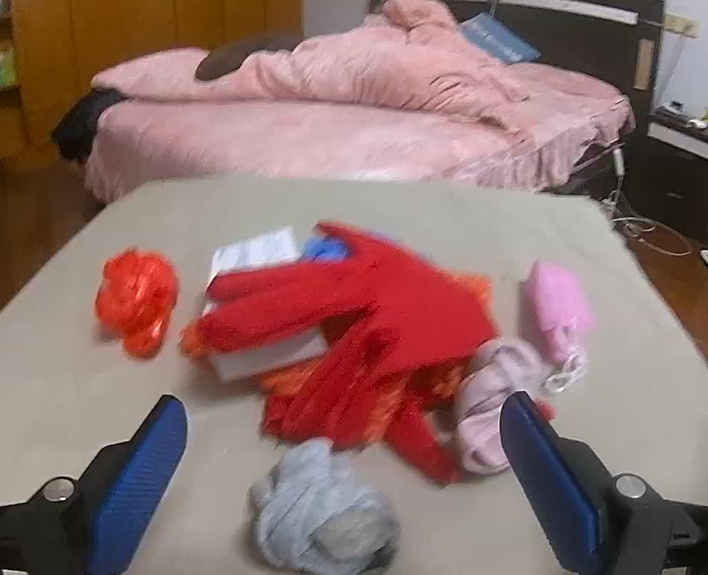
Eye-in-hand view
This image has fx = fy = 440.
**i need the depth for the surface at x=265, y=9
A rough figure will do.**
From where the picture was taken, the surface at x=265, y=9 is about 116 inches away.

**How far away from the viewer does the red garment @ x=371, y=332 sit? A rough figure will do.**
The camera sees the red garment @ x=371, y=332 at a depth of 8 inches.

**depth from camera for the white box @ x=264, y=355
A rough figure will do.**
The white box @ x=264, y=355 appears at a camera distance of 8 inches.

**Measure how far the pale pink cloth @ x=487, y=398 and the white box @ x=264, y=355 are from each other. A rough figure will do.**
Straight-line distance, the pale pink cloth @ x=487, y=398 to the white box @ x=264, y=355: 4 inches.

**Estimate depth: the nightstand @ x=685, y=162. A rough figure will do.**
The camera depth at the nightstand @ x=685, y=162 is 56 inches.

